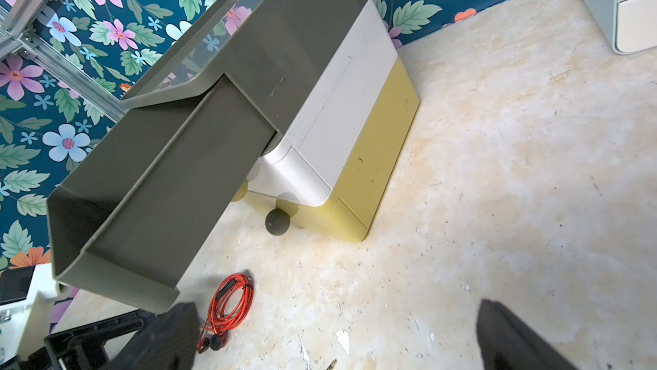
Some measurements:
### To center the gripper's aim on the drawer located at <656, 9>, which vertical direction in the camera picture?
up

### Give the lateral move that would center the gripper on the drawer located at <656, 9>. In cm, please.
26.7 to the right

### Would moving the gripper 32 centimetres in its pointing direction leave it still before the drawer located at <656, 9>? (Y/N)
N

